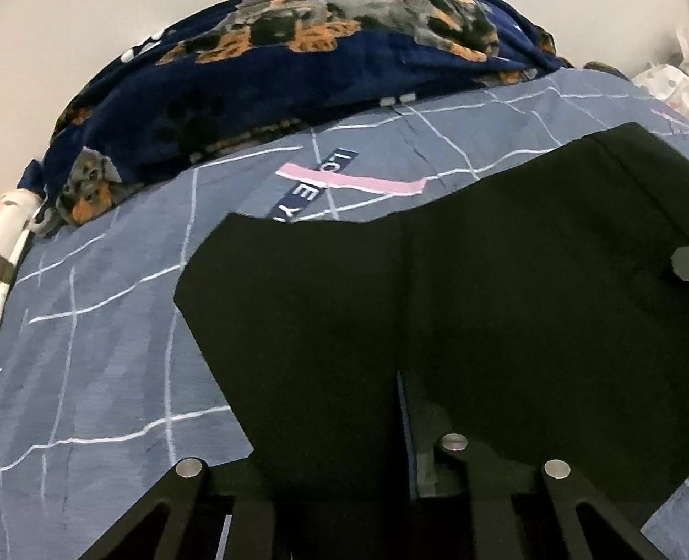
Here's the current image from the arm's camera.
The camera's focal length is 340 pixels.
what depth is the bed seen at [95, 356] at
Give it in centimetres. No need to be exact.
Answer:
About 20 centimeters.
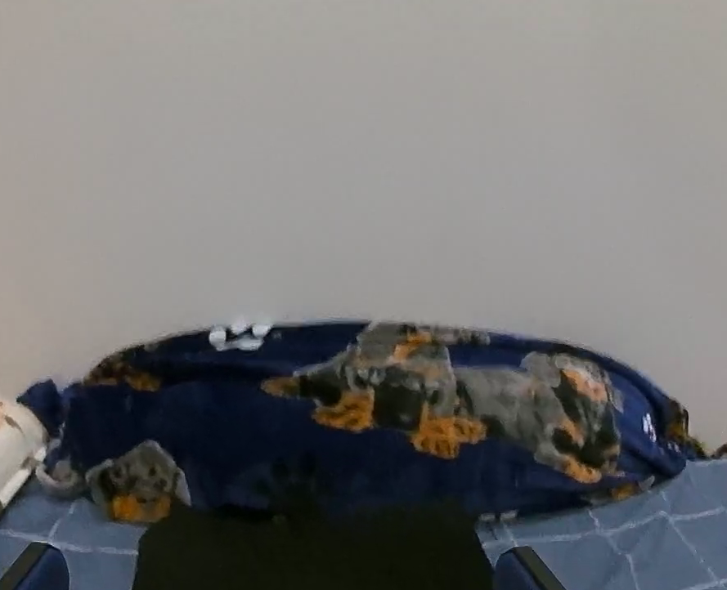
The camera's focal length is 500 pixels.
what depth is the point at [356, 538] at
Give it in centimetres. No need to be exact.
Answer:
About 44 centimeters.
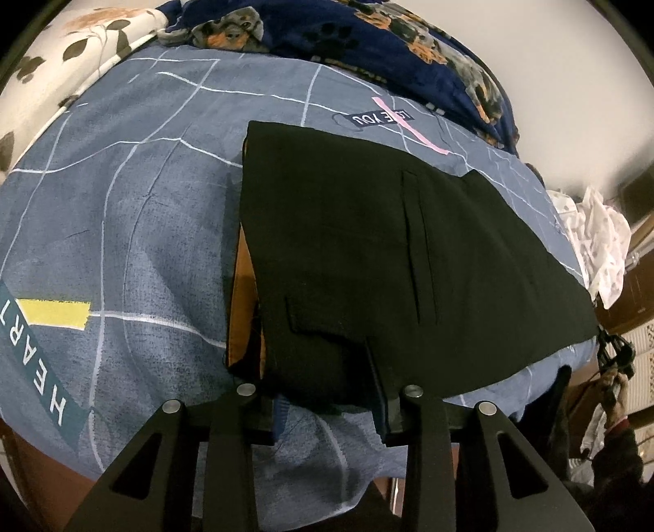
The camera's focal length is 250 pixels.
what depth is the blue grid-lined bedsheet seen at [123, 229] at
Give it in centimetres. No need to be exact.
Answer:
About 9 centimeters.
